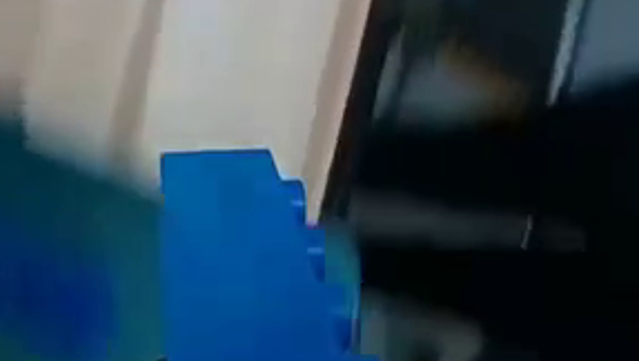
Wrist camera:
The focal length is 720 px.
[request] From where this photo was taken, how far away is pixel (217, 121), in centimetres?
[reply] Roughly 36.9 centimetres.
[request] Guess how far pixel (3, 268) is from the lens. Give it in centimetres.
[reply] It's 29.0 centimetres away.
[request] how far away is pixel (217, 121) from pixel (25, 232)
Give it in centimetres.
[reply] Somewhere around 11.6 centimetres.
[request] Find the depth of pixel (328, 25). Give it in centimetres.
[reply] Approximately 42.0 centimetres.
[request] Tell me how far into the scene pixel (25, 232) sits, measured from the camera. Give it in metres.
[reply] Depth: 0.297 metres.
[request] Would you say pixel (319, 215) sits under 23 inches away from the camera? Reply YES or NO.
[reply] YES
